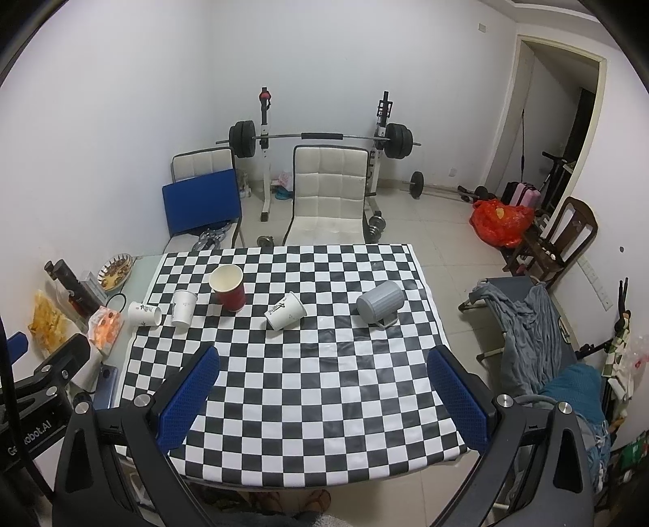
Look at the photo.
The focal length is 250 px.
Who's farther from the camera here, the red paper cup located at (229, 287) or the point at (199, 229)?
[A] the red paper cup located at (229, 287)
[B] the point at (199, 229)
[B]
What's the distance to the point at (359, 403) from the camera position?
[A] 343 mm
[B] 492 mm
[B]
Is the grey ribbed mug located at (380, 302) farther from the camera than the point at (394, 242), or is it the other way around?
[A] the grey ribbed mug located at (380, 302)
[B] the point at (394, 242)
[B]
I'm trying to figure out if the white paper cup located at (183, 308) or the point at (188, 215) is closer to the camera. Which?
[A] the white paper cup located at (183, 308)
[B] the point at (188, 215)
[A]
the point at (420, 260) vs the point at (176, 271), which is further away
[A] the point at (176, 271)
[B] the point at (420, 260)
[B]
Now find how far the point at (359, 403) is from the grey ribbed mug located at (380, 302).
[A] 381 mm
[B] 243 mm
[B]
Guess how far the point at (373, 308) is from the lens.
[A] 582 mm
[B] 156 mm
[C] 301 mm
[A]
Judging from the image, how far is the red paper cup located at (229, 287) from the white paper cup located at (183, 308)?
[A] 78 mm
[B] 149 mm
[B]
